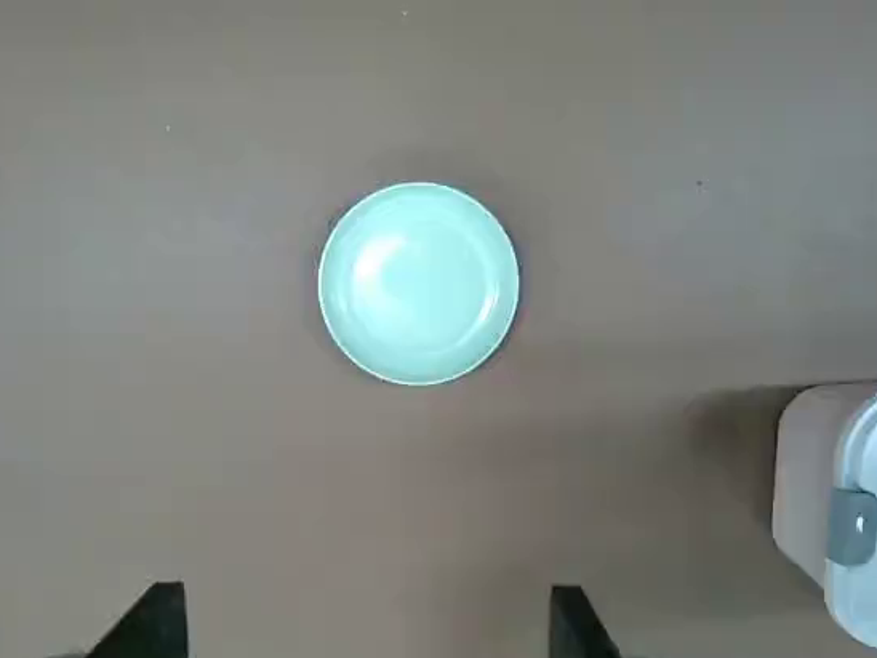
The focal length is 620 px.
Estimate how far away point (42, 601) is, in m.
0.705
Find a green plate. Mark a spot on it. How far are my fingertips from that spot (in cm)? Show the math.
Where the fingertips would meet: pixel (371, 594), depth ≈ 15.6 cm
Green plate: pixel (418, 263), depth ≈ 63.4 cm
Ahead = object depth - fingertip depth = 63.4 - 15.6 = 47.8 cm
Right of the fingertips ≈ 2.3 cm
Down from the fingertips ≈ -18.3 cm
Distance = √(ahead² + right² + down²) = √(47.8² + 2.3² + (-18.3)²) = 51.2 cm
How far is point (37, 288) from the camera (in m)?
0.647
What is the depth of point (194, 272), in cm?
64.3
